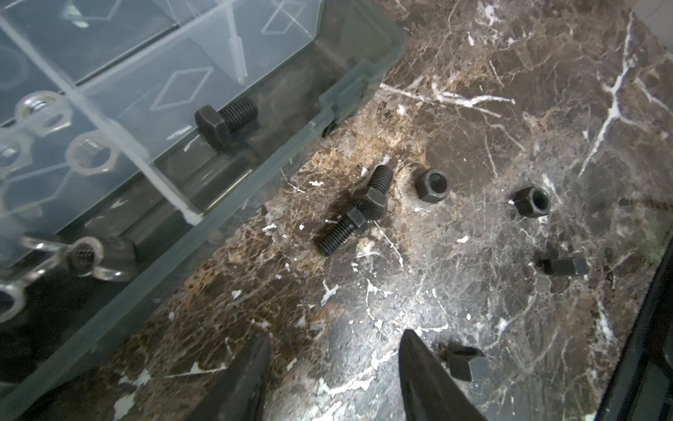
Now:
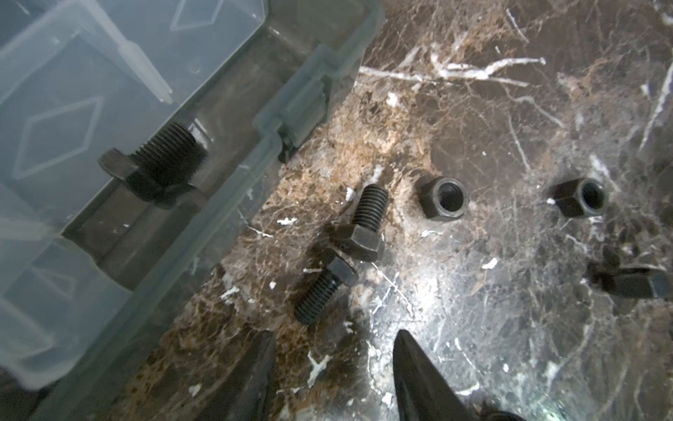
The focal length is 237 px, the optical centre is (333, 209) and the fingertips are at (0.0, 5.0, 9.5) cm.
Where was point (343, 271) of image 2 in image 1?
[358, 218]
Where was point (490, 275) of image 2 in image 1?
[462, 247]
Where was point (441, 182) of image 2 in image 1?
[432, 171]
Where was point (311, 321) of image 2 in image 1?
[330, 254]
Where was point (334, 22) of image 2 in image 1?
[368, 47]
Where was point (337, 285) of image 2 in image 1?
[352, 231]
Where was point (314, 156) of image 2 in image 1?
[340, 140]
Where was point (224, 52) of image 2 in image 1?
[283, 55]
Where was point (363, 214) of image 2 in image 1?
[375, 181]
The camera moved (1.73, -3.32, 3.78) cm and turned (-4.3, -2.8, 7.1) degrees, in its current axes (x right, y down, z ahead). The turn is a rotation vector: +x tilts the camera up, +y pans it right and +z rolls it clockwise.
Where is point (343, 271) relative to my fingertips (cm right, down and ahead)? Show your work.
Match in image 1: (358, 218)
Lens distortion: small
Without the rotation = (358, 218) rotated by (4.3, 2.8, -7.1) degrees = (370, 196)
Shift in y = 196 - 271 = -75 px
Pixels from centre = 196 - 209 = -13 px
Depth = (focal length · move down - pixels from centre · move ahead) / shift = (237 · (-3.32) - (-13) · 3.78) / (-75) = (-786.84 - (-49.14)) / (-75) = -737.7 / (-75) = 9.8 cm
Right of the camera ≈ 0.4 cm
Down from the camera ≈ 2.4 cm
Offset = (right, down, depth) - fingertips = (0.4, 2.4, 9.8) - (0.0, 5.0, 9.5) = (0.4, -2.6, 0.3) cm
Is that point where the fingertips would close? no
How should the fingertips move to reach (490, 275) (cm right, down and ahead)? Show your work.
Match in image 1: (462, 247)
Lens distortion: small
Without the rotation = (462, 247) rotated by (4.3, 2.8, -7.1) degrees = (479, 213)
Shift in y = 213 - 275 = -62 px
Pixels from centre = 213 - 209 = 4 px
Depth = (focal length · move down - pixels from centre · move ahead) / shift = (237 · (-3.32) - 4 · 3.78) / (-62) = (-786.84 - 15.12) / (-62) = -801.96 / (-62) = 12.9 cm
Right of the camera ≈ 8.6 cm
Down from the camera ≈ 3.4 cm
Offset = (right, down, depth) - fingertips = (8.6, 3.4, 12.9) - (0.0, 5.0, 9.5) = (8.6, -1.6, 3.4) cm
Is that point where the fingertips would close? no
